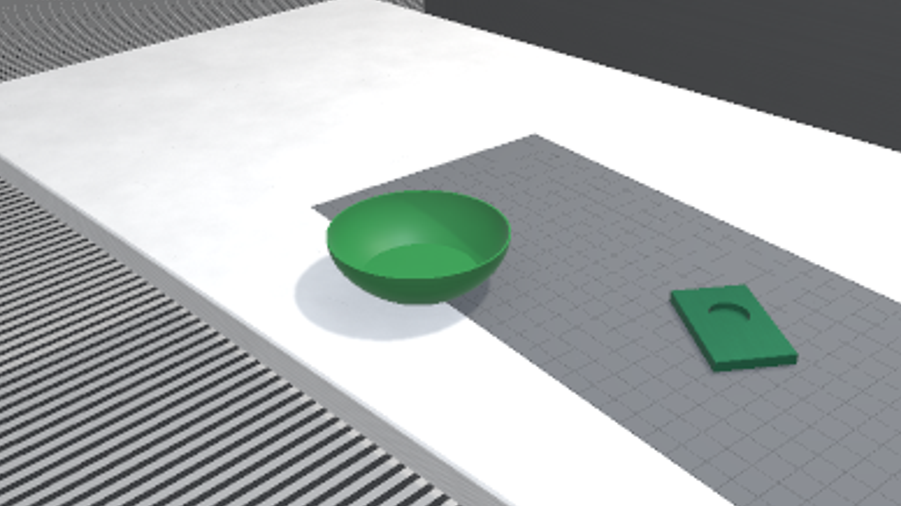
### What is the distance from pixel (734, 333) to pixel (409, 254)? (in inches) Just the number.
9.8

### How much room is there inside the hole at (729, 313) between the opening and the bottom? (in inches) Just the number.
0.2

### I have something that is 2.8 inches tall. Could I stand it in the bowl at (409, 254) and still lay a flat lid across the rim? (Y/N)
N.

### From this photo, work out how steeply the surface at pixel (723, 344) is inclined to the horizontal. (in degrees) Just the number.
1

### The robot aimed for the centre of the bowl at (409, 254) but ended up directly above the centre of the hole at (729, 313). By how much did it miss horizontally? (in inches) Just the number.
8.8

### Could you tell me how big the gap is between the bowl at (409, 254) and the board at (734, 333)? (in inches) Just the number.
4.7

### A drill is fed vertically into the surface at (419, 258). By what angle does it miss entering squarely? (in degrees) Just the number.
0

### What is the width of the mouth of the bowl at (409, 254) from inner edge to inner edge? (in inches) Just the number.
5.1

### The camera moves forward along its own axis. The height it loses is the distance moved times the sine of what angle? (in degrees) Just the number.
30

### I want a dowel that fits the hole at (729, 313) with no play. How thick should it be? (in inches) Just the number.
1.1

